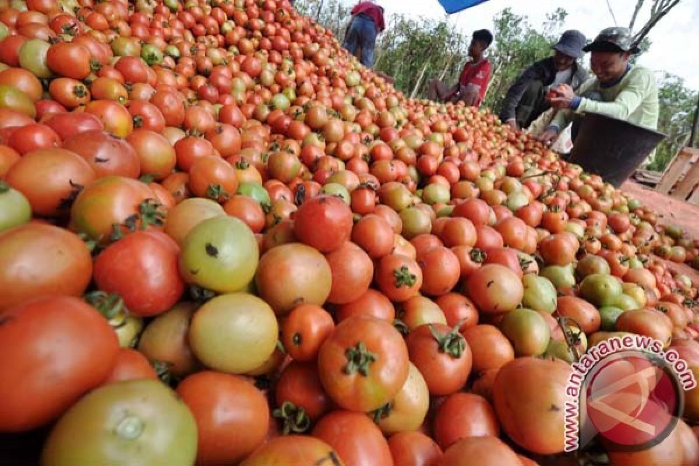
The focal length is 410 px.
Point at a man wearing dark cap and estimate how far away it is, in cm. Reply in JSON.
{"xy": [609, 87], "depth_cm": 233.3}
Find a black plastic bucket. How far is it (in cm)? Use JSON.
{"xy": [612, 147], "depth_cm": 209.0}
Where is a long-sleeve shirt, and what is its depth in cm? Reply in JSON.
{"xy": [619, 100], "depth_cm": 222.5}
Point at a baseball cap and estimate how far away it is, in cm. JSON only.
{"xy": [613, 41], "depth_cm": 213.7}
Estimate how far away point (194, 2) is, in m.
1.893
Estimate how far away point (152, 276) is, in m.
0.720
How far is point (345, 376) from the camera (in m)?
0.711
